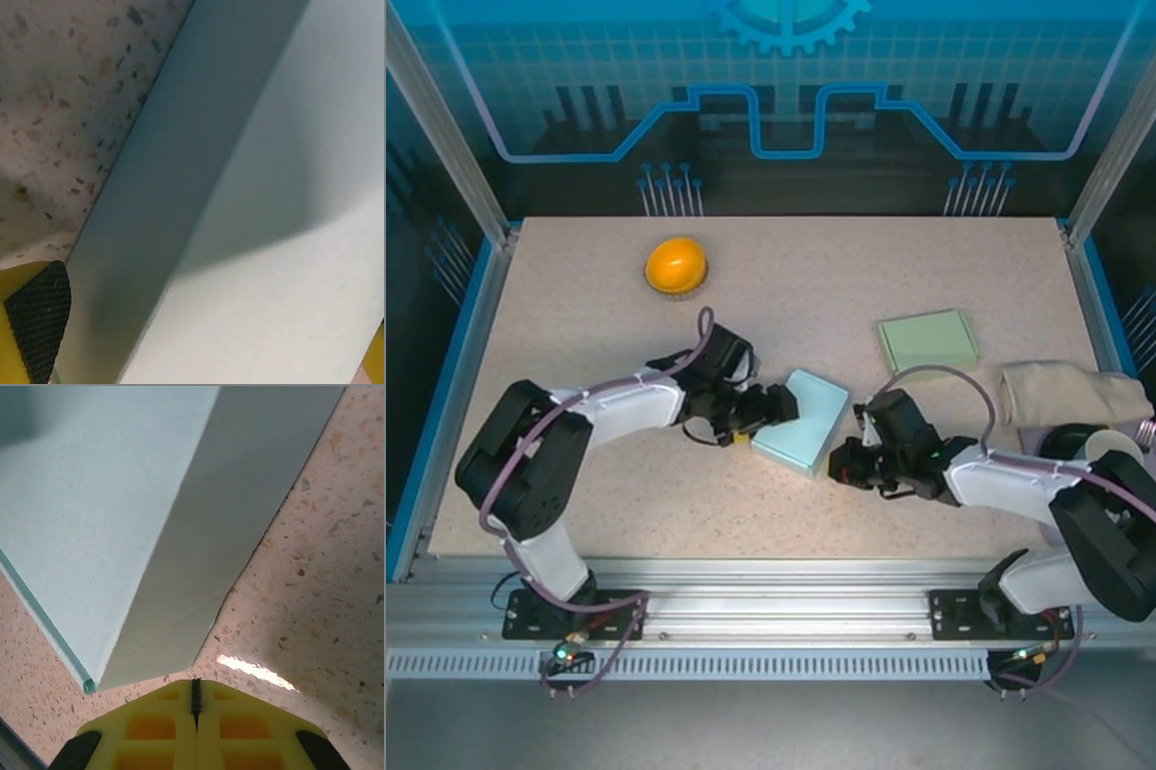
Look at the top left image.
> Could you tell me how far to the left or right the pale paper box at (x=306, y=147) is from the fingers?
1.6 centimetres to the right.
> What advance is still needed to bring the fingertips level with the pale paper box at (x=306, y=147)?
0.6 centimetres.
